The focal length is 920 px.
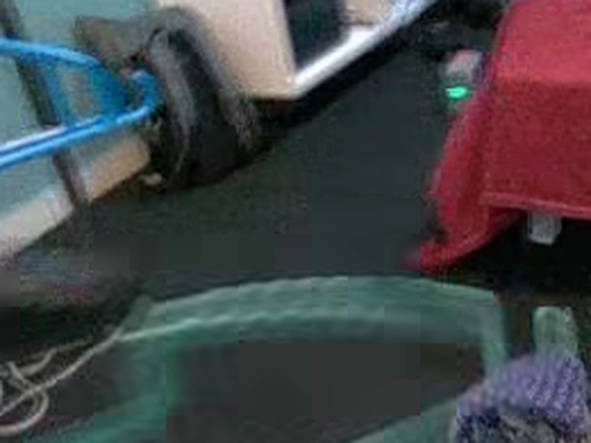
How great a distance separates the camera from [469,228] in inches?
57.12

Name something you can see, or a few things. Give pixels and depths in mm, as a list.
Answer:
- navy cloth [530, 410]: 89 mm

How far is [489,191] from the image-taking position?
52.86 inches

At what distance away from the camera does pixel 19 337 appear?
0.817 ft

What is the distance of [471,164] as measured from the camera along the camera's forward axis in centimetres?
138.3

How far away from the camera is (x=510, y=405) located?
0.293ft

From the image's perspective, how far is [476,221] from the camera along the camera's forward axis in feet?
4.726
